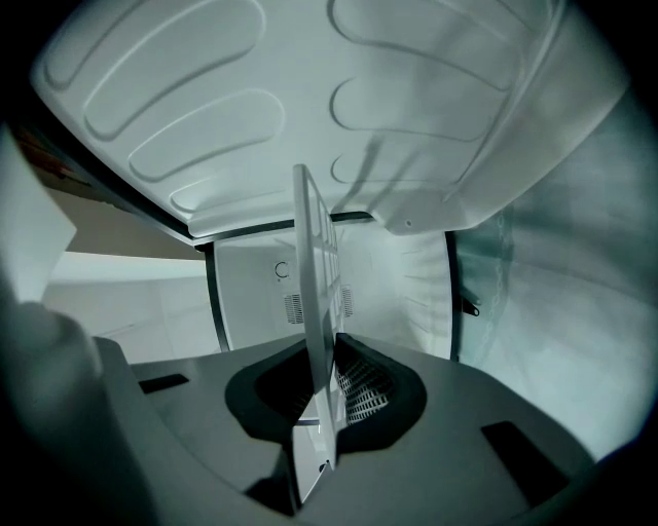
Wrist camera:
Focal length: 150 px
How long would a straight line from the shelf seen at column 314, row 340 to the surface at column 373, row 303 be? I need it in mm.
Answer: Approximately 395 millimeters.
Estimate the distance between the camera and the shelf seen at column 314, row 340. I need it in mm.
Answer: 82 millimeters or so.
Depth order question: does the surface at column 247, row 220 come after the surface at column 417, row 362 going away from the camera?
Answer: yes
